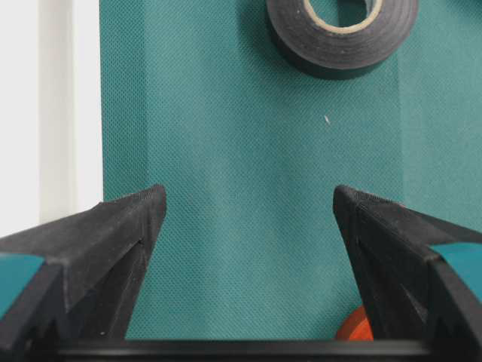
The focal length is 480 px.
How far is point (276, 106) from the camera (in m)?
0.23
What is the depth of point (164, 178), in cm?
23.0
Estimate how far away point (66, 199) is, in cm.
22.8
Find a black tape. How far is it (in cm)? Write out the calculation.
Pixel: (328, 52)
Opposite edges: (273, 39), (404, 39)
Size in pixels = 404 − 273 = 131 px
Actual size ≈ 6.0 cm
Distance from the camera = focal length × actual size / size in pixels = 480 × 6.0 / 131 = 22.0 cm
